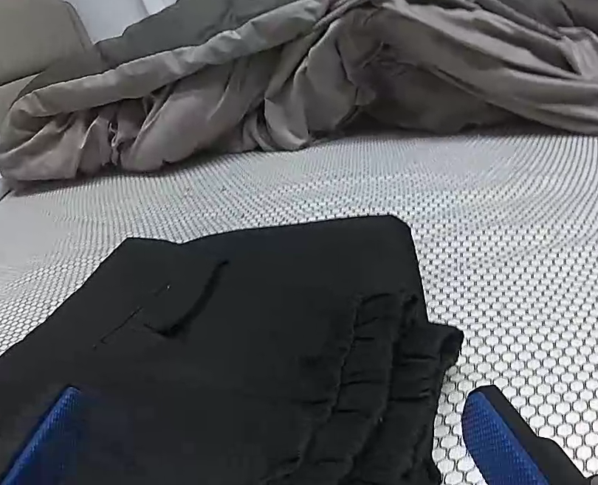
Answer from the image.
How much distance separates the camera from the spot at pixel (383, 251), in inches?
around 15.5in
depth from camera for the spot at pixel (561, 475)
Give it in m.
around 0.068m
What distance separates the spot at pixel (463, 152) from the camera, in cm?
around 66.1cm
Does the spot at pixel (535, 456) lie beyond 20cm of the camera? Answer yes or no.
no
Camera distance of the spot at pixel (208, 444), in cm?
around 22.0cm
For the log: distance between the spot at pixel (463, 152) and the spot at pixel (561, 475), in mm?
around 652mm
